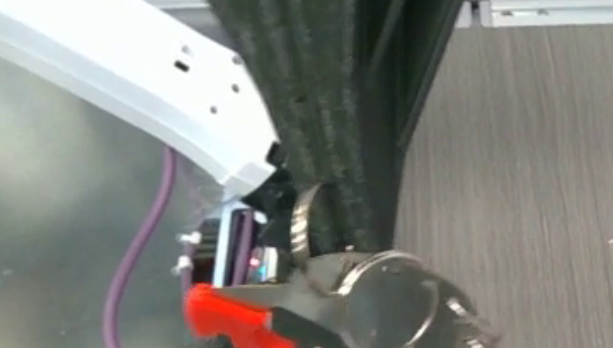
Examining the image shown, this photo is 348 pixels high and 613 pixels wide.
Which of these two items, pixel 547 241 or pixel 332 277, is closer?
pixel 332 277

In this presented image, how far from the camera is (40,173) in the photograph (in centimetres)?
64.2

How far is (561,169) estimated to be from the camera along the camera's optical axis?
1.825 feet

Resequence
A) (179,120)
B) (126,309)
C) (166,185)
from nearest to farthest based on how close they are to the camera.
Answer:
1. (179,120)
2. (126,309)
3. (166,185)

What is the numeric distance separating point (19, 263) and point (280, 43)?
1.635ft

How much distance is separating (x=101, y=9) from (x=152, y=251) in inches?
8.66

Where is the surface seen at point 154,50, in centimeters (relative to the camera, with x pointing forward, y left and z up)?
(41.7, 7.6, 6.2)

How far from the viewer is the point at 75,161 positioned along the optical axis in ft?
2.108

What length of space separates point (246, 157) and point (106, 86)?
7.8 cm

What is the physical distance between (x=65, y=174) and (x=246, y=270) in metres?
0.174

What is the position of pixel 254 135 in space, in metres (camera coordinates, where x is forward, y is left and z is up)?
(0.424, 0.026, 0.020)

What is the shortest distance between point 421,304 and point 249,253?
41.4 centimetres

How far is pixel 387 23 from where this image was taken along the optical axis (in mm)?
163

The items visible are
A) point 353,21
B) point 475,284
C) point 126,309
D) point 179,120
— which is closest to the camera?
point 353,21

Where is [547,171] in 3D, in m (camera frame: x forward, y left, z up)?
(0.557, -0.187, 0.004)

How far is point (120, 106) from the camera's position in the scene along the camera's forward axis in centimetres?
42.7

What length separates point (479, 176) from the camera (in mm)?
566

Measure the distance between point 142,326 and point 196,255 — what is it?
6.4cm

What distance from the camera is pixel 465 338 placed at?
0.172 m

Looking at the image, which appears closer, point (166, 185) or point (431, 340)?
point (431, 340)

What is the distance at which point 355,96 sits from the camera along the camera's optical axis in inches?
5.87

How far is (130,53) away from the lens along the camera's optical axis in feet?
1.350

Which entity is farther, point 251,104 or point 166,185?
point 166,185
